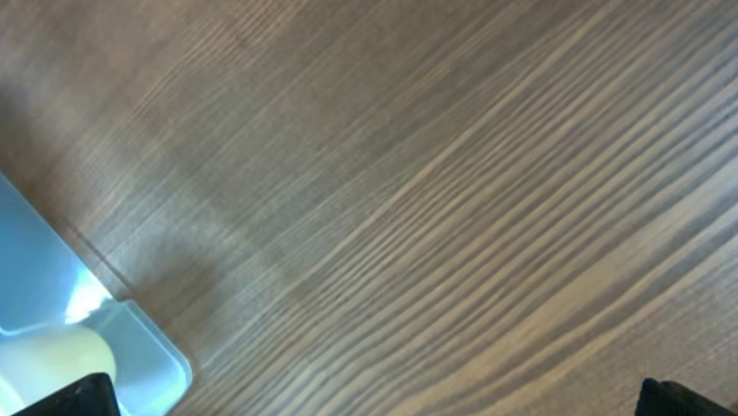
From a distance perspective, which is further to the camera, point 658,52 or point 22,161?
point 22,161

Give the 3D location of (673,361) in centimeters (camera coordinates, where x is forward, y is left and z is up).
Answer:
(30.4, -17.6, -8.8)

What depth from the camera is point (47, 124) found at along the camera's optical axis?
373mm

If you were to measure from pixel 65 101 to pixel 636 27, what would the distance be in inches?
14.08

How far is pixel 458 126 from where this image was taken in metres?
0.313

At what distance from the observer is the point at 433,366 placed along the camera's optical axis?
0.336 metres

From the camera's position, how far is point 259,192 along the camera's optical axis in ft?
1.133

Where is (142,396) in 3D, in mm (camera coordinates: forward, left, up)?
(334, 137, -115)

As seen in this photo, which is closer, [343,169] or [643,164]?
[643,164]

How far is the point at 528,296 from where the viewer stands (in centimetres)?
31.7

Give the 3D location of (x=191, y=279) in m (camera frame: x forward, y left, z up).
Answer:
(0.365, 0.117, -0.048)

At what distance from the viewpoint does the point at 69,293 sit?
363mm

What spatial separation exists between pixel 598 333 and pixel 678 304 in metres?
0.047

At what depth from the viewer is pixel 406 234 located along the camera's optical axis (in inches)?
12.91

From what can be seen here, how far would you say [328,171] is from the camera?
33.4 centimetres

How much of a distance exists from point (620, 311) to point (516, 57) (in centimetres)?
15.7

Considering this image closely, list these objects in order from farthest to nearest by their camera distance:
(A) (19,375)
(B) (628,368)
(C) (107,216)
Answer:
1. (C) (107,216)
2. (B) (628,368)
3. (A) (19,375)

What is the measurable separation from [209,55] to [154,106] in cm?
5.0

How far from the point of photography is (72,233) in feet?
1.247

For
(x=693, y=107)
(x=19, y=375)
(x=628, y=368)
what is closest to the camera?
(x=19, y=375)

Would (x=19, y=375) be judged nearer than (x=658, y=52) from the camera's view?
Yes

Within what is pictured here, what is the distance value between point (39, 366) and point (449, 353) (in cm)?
22.3

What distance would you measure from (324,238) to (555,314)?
146 millimetres
